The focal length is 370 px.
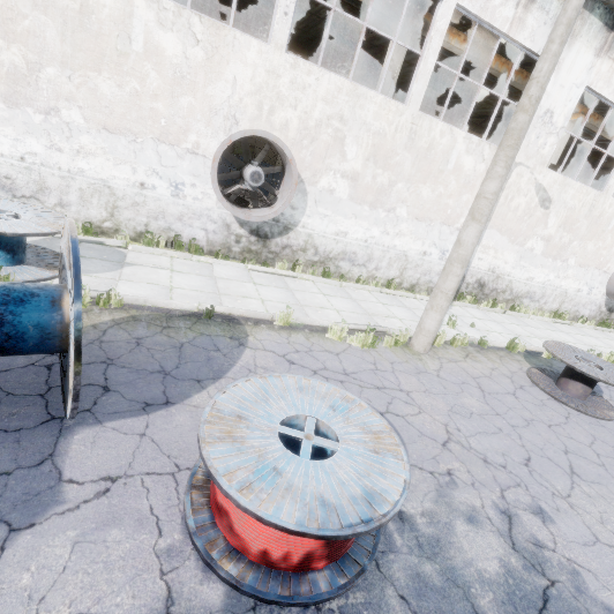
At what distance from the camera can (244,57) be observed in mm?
8980

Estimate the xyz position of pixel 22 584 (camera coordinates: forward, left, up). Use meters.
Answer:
(2.69, 2.04, -2.00)

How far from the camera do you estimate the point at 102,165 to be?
910 centimetres

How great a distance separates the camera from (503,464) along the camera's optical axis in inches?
215

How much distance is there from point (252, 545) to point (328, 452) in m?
1.12

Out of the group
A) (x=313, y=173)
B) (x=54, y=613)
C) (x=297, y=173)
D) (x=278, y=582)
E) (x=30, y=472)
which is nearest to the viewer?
(x=54, y=613)

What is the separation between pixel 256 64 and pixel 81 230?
575 centimetres

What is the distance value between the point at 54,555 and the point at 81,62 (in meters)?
9.30

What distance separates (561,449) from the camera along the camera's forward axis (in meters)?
6.31

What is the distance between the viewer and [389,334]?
29.7ft

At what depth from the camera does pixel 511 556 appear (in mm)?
3962

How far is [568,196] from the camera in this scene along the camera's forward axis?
1377 cm

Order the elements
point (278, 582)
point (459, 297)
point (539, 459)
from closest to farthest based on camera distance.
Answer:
point (278, 582) < point (539, 459) < point (459, 297)

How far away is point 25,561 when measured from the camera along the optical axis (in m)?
2.83

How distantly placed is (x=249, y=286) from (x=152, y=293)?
2535mm

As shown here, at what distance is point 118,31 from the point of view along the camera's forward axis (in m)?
8.17

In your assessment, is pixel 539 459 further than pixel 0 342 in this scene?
Yes

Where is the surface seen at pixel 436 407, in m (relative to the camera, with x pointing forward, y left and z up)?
(6.46, -2.34, -1.82)

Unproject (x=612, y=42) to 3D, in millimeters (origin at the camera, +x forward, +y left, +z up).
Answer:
(11554, -9719, 8402)

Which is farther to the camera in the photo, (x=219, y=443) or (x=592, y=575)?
(x=592, y=575)

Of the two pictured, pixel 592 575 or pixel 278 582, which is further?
pixel 592 575

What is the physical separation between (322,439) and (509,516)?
2.90m

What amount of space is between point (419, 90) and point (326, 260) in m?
5.47
